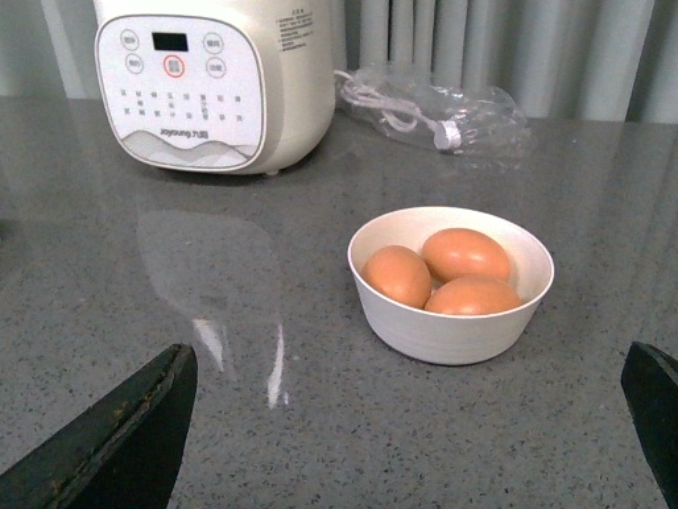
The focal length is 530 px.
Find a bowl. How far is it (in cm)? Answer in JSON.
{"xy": [439, 339], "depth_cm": 27.4}
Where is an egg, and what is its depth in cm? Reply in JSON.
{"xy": [396, 270], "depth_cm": 30.3}
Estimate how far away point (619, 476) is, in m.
0.235
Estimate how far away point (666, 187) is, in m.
0.509
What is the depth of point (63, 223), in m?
0.434
